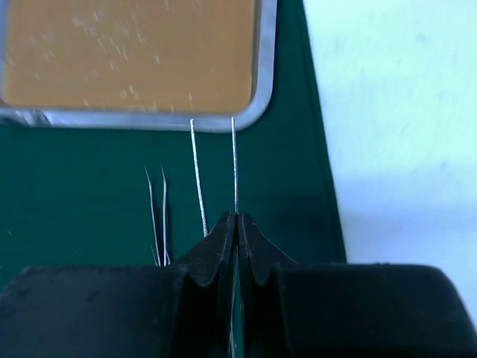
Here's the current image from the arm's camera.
In the photo, the steel tray at (x=150, y=121) is found to the left of the gripper.
In this image, the green drape at (x=75, y=194) sits on the gripper's left.
Moving straight along its axis, the tool tip reaches the level of the tweezers at (x=235, y=165) after 3 inches.
Looking through the camera, the steel tray at (x=150, y=121) is about 9 inches away.
